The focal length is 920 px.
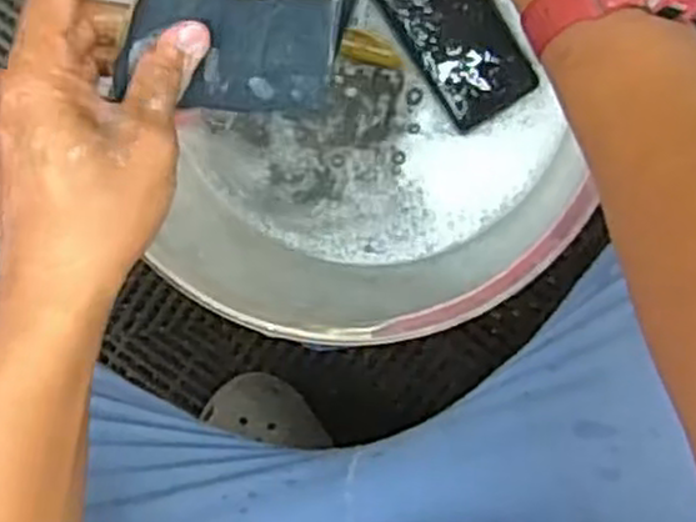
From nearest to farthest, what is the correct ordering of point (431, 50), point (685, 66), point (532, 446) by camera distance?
1. point (685, 66)
2. point (532, 446)
3. point (431, 50)

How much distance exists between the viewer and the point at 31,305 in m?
0.377

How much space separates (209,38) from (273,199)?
20.1cm

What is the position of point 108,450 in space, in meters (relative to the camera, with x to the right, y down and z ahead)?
(-0.129, 0.101, 0.507)

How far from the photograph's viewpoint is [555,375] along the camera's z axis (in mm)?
484

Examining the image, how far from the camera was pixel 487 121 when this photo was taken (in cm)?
57.6

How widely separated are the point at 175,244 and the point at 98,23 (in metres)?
0.146

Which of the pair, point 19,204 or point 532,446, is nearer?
point 19,204

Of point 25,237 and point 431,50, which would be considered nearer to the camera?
point 25,237

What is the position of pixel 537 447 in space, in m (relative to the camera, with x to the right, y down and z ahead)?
(0.097, 0.094, 0.470)

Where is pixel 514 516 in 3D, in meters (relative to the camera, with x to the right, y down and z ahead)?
(0.084, 0.127, 0.467)

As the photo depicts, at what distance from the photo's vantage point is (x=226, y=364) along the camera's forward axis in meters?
0.837

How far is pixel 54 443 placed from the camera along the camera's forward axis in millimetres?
379

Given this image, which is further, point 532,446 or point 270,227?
point 270,227

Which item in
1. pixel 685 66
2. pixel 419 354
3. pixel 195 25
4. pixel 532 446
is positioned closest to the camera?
pixel 685 66

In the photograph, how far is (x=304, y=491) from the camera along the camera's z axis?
19.32 inches

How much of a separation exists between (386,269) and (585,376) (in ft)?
0.589

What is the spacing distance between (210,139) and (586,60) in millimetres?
303

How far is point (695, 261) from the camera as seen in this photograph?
0.298 metres

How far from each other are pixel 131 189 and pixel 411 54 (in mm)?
254

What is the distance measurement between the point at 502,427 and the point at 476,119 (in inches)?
7.90

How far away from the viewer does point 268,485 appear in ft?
1.653

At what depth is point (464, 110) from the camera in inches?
22.56
